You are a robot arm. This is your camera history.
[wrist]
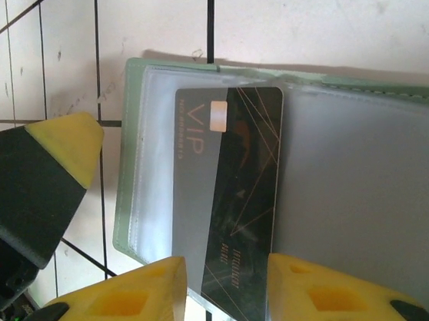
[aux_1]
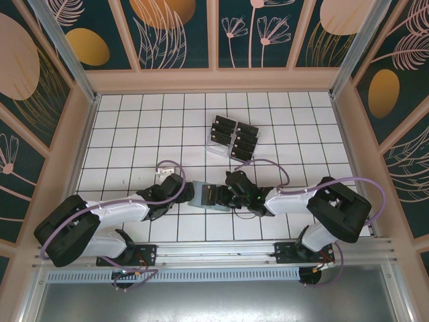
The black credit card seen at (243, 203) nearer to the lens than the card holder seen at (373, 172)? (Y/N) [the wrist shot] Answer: N
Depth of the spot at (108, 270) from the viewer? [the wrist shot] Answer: 0.207 m
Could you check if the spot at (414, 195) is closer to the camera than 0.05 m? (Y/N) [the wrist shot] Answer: N
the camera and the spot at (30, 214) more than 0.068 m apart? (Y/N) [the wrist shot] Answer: Y
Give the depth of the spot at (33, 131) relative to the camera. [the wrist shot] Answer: 0.119 m
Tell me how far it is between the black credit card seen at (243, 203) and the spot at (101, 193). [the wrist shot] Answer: 0.127 m
